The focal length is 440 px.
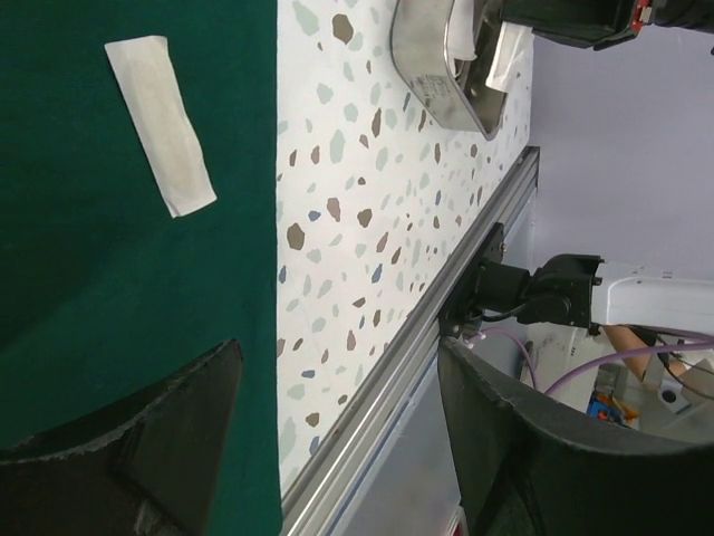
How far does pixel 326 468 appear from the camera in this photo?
0.37 metres

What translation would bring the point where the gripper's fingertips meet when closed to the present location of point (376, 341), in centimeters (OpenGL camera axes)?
(1.9, -3.8, -24.5)

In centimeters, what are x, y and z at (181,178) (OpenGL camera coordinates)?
(-8.0, 4.1, -18.9)

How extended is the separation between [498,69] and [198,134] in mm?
307

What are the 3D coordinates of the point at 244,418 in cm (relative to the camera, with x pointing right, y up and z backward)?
(-7.2, -8.8, -26.1)

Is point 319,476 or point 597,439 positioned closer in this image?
point 597,439

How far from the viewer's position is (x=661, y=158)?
2.082ft

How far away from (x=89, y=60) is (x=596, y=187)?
0.74 meters

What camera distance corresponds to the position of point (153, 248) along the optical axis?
187 mm

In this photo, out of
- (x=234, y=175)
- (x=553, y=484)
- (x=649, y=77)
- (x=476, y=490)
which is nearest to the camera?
(x=553, y=484)

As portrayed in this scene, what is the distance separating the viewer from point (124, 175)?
170 mm

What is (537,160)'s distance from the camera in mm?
735

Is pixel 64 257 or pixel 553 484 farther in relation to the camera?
pixel 64 257

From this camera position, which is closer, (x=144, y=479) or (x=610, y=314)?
(x=144, y=479)

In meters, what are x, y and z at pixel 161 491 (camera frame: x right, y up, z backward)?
(-0.040, -0.044, -0.086)

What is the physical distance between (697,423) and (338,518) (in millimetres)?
742

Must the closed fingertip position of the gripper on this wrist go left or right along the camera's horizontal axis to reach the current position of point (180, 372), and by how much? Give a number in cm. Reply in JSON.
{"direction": "left", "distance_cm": 3.9}

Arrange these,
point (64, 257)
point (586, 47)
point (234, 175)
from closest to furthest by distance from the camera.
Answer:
point (64, 257)
point (234, 175)
point (586, 47)

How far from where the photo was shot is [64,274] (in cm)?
15.9

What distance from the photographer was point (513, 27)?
0.36 m

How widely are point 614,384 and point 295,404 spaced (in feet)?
9.13

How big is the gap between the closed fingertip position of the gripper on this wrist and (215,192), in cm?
10.7

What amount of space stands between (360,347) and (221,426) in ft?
0.82

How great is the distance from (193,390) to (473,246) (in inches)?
19.08

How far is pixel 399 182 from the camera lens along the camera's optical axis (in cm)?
36.6

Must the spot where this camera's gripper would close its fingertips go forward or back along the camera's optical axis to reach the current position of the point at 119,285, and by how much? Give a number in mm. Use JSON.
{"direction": "forward", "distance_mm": 30}

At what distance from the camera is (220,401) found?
0.12 m
